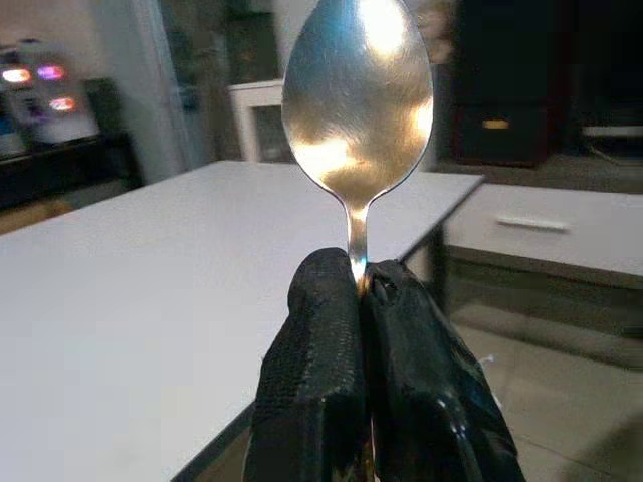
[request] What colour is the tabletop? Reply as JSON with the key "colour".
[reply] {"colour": "white"}
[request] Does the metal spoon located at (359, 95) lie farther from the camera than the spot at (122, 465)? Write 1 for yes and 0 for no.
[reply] 0
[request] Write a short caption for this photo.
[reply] Gripper holding up a spoon indoors
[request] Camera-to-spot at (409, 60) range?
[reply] 4.3 in
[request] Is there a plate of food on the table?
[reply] No, there isn't.
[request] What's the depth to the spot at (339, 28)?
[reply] 4.2 in
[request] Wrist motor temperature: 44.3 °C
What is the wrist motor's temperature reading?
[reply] 44.3 °C
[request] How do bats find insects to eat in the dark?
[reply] Many bats use echolocation, making high-pitched calls and listening for the echoes.
